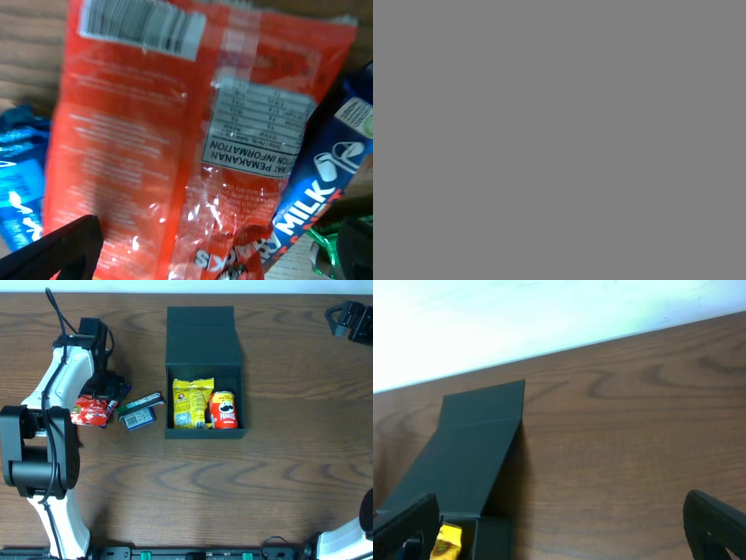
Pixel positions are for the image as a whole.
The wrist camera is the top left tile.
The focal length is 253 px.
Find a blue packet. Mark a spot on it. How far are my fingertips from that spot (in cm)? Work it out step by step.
Where the fingertips would meet: pixel (214, 229), depth ≈ 9.5 cm
Blue packet: pixel (5, 183), depth ≈ 10.4 cm
Ahead = object depth - fingertip depth = 10.4 - 9.5 = 0.9 cm
Right of the fingertips ≈ -8.7 cm
Down from the fingertips ≈ -1.6 cm
Total distance = √(ahead² + right² + down²) = √(0.9² + (-8.7)² + (-1.6)²) = 8.9 cm
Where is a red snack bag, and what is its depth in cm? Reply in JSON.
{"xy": [169, 140], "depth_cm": 8.9}
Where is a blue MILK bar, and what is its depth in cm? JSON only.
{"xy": [339, 167], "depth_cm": 10.5}
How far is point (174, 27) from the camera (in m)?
0.087
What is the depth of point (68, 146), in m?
0.097
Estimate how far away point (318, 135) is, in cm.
10.5
